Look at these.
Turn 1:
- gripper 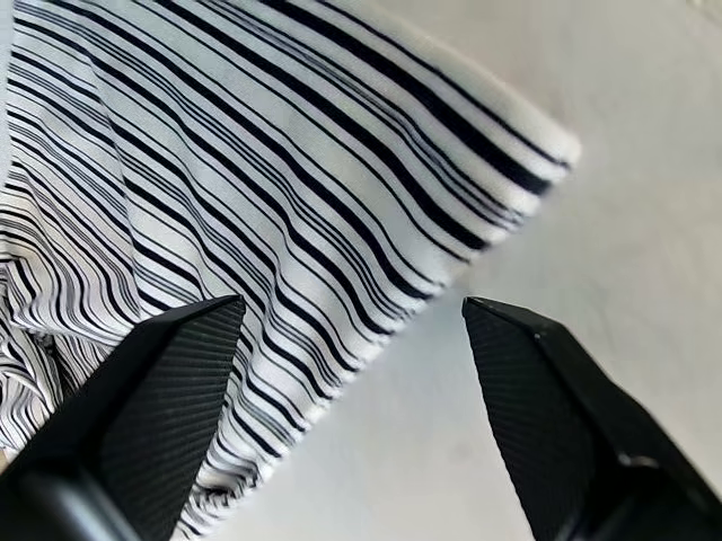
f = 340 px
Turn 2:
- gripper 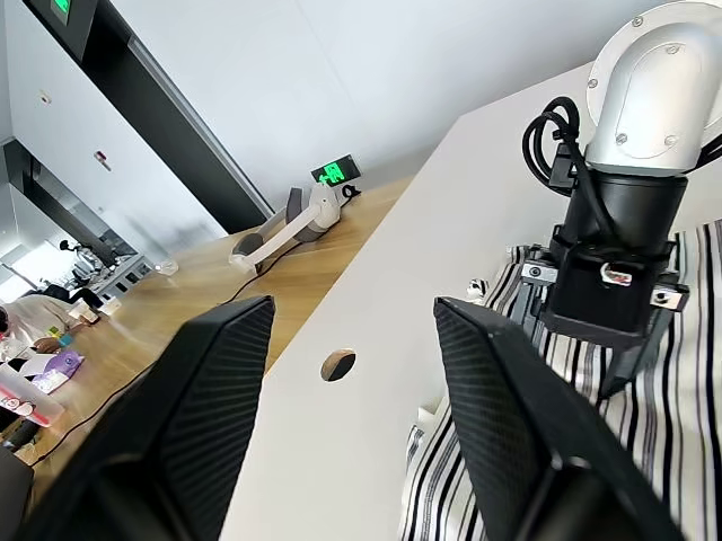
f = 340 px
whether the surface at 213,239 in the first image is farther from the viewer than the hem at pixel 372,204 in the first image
Yes.

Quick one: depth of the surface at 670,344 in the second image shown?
It's about 8.9 inches away.

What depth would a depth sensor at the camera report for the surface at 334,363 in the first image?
Close to 4.7 inches.

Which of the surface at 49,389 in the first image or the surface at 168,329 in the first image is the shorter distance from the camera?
The closer one is the surface at 168,329 in the first image.

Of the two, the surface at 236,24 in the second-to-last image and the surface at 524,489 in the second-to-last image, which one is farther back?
The more distant is the surface at 236,24 in the second-to-last image.

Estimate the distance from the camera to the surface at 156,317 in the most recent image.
38.1 inches, roughly.

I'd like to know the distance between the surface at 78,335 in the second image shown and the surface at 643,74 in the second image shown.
I get 69.0 inches.

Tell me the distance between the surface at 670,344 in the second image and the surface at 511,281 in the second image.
About 5.4 inches.

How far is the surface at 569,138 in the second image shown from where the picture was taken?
Looks like 7.5 inches.

